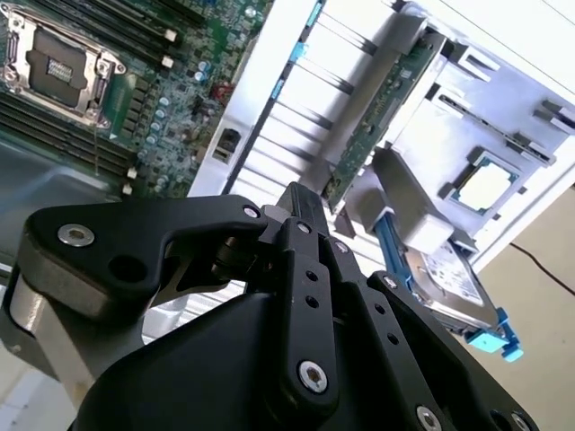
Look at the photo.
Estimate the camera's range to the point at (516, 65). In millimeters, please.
325 mm.
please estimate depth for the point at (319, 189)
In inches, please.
13.8 in.
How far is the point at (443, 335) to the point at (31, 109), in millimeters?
386 mm.
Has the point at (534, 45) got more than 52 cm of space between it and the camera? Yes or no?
No.
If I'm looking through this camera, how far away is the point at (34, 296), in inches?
2.7 in.
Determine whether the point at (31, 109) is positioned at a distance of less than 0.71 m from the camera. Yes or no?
Yes.
